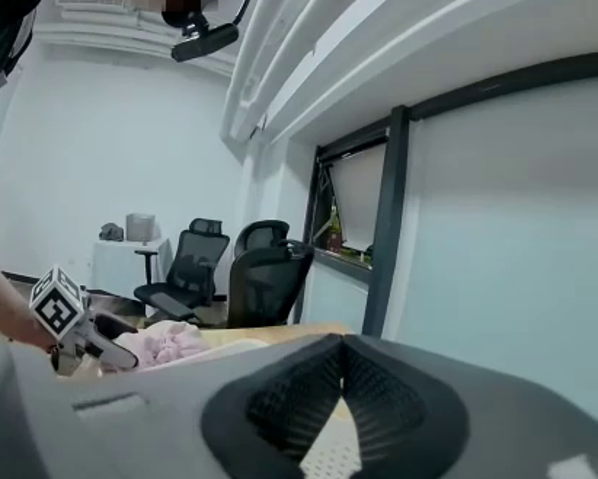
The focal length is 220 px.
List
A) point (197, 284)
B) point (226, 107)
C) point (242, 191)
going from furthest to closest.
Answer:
point (242, 191), point (197, 284), point (226, 107)

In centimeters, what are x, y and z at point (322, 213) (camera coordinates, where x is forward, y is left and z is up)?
(192.6, -20.3, 23.2)

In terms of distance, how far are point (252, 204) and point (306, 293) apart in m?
1.151

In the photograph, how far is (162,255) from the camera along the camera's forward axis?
83.95 inches

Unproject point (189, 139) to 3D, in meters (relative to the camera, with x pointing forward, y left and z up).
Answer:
(2.468, 1.365, 1.196)

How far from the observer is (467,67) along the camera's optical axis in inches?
21.25

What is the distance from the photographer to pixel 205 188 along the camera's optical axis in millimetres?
2642

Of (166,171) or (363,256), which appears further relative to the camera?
(166,171)

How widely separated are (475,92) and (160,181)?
2972 millimetres

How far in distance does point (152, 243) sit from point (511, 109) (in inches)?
110.55

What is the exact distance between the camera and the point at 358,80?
2.940ft

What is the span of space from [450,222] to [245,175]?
6.919 ft

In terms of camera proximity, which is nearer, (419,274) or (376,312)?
(419,274)

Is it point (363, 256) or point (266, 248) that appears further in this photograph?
point (363, 256)

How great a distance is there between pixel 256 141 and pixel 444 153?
1.983m

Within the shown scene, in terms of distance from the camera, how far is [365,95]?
3.081ft

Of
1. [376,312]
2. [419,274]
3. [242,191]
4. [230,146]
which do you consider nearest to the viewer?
[419,274]

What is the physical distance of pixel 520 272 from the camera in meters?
0.518

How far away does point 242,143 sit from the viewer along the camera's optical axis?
2730 millimetres

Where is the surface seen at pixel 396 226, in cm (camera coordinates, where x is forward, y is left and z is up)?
(101.0, -47.9, 6.3)

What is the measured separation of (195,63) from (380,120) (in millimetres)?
2328

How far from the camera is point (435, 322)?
0.820 metres

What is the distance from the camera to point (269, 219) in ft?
6.555
